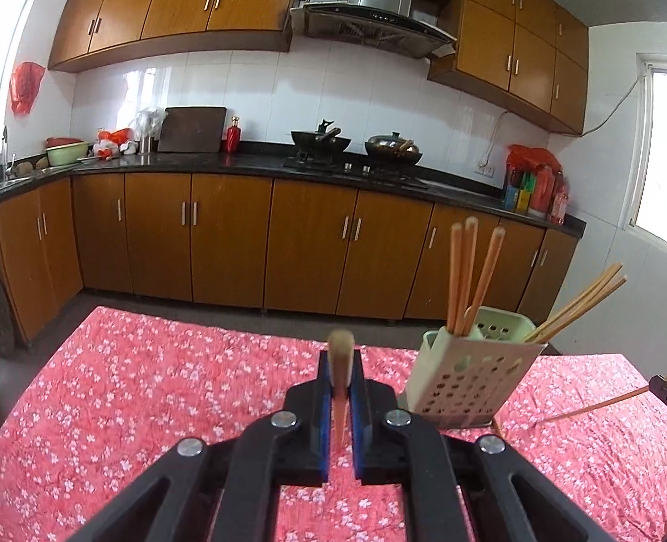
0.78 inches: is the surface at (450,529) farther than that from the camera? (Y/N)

Y

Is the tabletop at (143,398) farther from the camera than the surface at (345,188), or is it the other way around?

The surface at (345,188)

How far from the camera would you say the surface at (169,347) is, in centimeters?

36.4 centimeters

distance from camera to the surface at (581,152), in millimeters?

1479 millimeters

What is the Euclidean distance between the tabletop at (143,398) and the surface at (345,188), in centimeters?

118.2 centimeters

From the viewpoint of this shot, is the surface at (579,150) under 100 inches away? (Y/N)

Y

